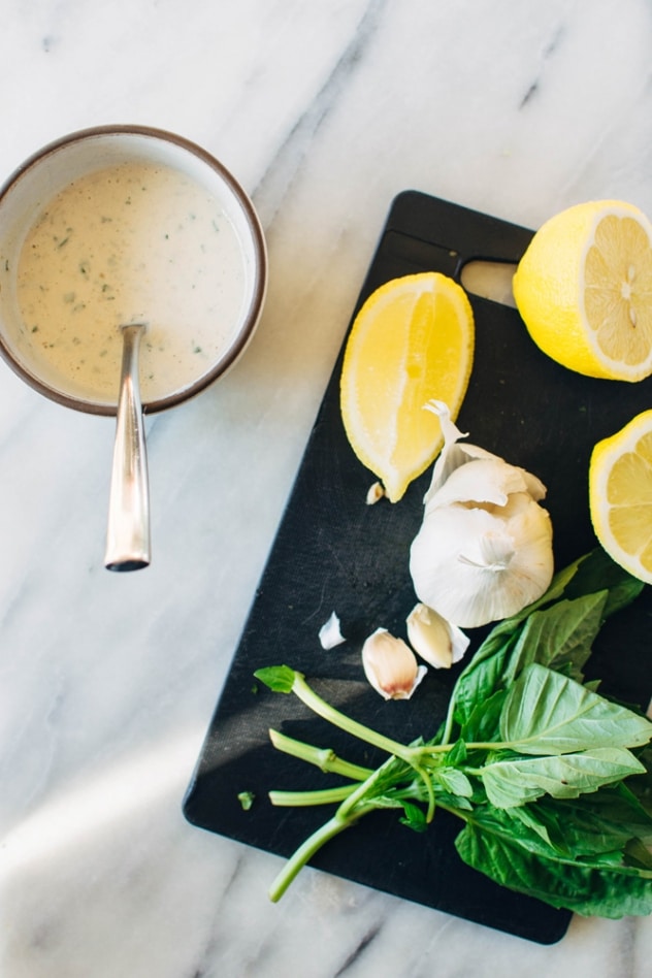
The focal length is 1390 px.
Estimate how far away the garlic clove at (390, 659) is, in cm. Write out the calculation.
Endpoints: (366, 640), (413, 693)
Real span ~ 2.7 cm
Span in the image = sqrt((413 - 366)**2 + (693 - 640)**2) = 71 px
Distance = focal length * real span / span in the image = 1390 * 2.7 / 71 = 52.9 cm
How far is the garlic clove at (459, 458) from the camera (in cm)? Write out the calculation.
Endpoints: (428, 401), (427, 504)
Real span ~ 3.8 cm
Span in the image = sqrt((428 - 427)**2 + (504 - 401)**2) = 103 px
Distance = focal length * real span / span in the image = 1390 * 3.8 / 103 = 51.3 cm
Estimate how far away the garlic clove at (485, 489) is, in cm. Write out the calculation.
Endpoints: (427, 503), (545, 493)
Real span ~ 4.3 cm
Span in the image = sqrt((545 - 427)**2 + (503 - 493)**2) = 118 px
Distance = focal length * real span / span in the image = 1390 * 4.3 / 118 = 50.7 cm
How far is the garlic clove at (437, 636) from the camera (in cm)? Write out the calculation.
Endpoints: (406, 619), (462, 658)
Real span ~ 2.6 cm
Span in the image = sqrt((462 - 406)**2 + (658 - 619)**2) = 68 px
Distance = focal length * real span / span in the image = 1390 * 2.6 / 68 = 53.1 cm
